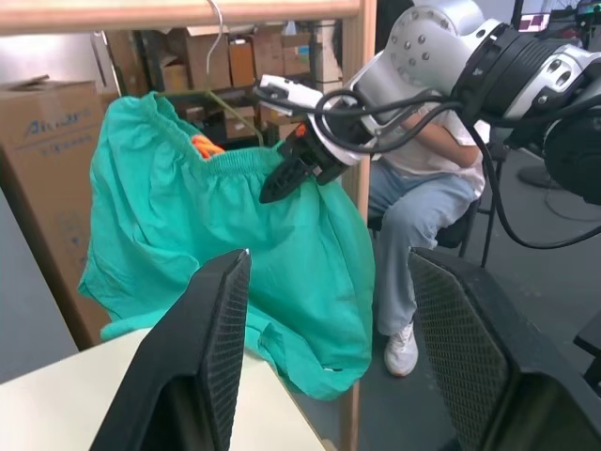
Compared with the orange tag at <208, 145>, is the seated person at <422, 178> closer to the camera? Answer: No
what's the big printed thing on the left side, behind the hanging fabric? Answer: it's a brown cardboard box.
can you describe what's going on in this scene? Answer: a robot arm with a dark gripper is holding a piece of green clothing by its waistband, near a hanger on a wooden rack. there are cardboard boxes in the background and someone in jeans sitting on a chair. the black jaws of another gripper show at the bottom of the view.
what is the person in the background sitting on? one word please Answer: chair
